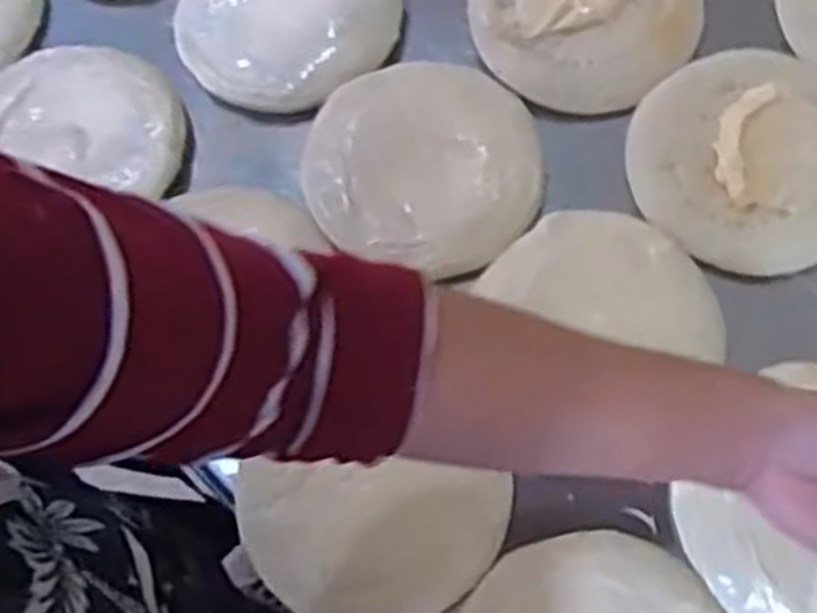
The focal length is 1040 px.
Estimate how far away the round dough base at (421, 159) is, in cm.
64.9
